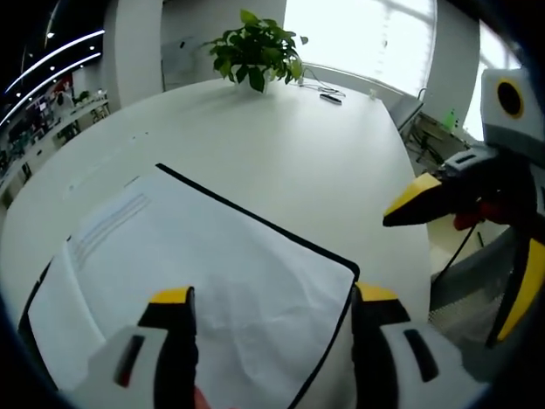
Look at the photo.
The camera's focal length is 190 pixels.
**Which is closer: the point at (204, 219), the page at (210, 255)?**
the page at (210, 255)

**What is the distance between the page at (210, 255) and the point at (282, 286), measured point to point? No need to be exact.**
about 67 millimeters

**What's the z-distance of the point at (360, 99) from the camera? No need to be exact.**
about 949 millimeters

